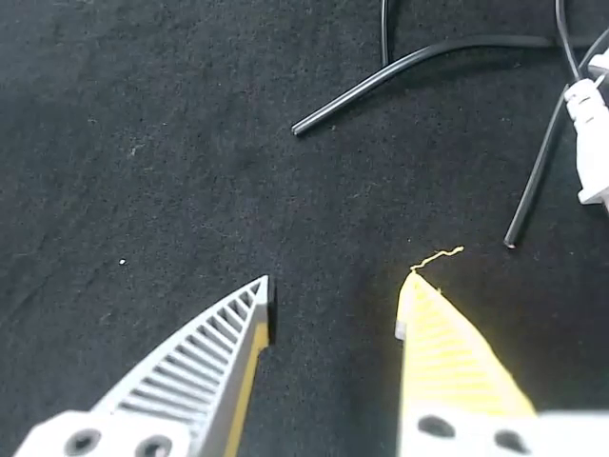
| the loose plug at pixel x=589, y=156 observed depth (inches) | 5.4 |
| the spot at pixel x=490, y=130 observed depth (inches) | 6.2 |
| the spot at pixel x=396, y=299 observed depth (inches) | 5.8 |
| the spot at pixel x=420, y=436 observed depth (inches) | 2.9 |
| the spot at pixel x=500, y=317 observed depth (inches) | 5.5 |
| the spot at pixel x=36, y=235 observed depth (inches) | 7.5 |
